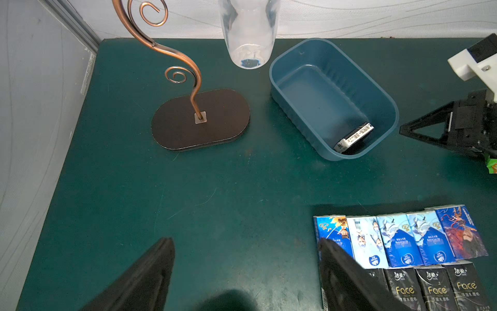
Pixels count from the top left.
how far is the hand from the packet at x=353, y=137 at the finger tips
Answer in cm.

32.0 cm

